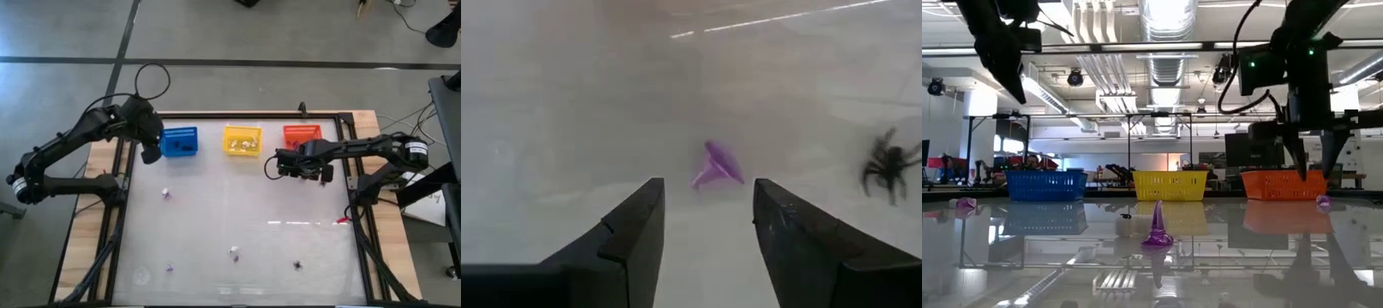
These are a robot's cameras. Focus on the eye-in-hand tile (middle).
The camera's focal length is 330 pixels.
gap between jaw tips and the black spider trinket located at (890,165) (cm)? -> Estimated at 10cm.
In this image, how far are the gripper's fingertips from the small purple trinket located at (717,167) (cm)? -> Distance is 4cm.
